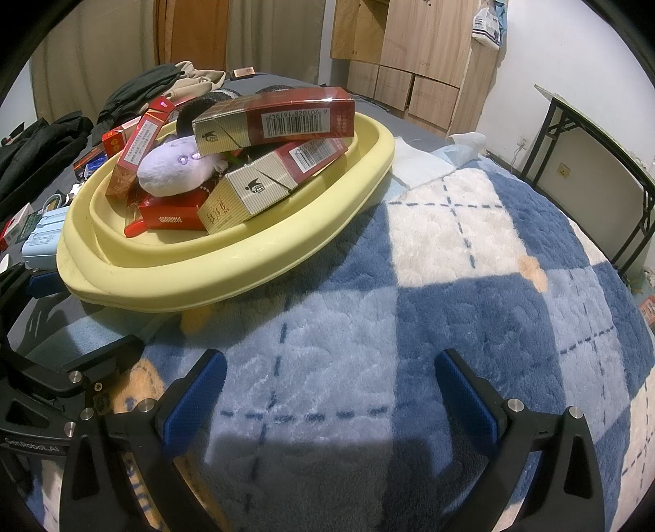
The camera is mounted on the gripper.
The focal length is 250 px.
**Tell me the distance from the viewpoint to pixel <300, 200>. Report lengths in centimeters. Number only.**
16.0

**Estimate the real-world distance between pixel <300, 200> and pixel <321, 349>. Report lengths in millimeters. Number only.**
95

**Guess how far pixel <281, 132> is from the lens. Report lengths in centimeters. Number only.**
14.9

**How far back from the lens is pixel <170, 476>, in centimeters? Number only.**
4.3

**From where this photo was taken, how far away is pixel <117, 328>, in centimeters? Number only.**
11.5

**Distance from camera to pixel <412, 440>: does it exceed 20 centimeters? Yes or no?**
No.

